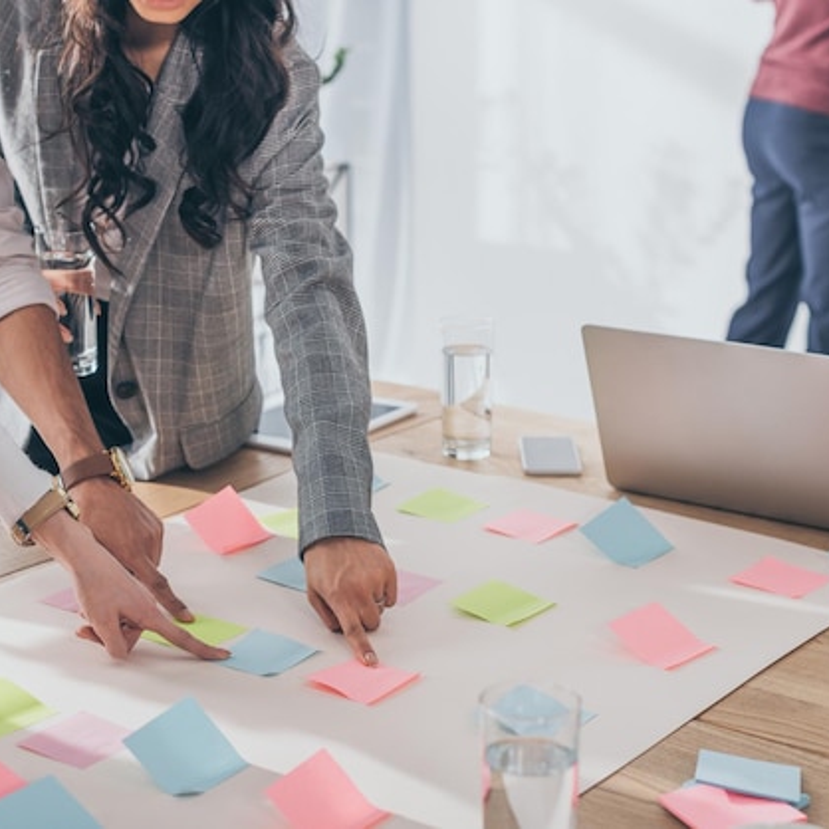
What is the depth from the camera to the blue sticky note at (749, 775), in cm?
119.5
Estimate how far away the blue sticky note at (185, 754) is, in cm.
123.6
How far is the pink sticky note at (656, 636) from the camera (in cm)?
147.4
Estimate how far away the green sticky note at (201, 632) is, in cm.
151.1
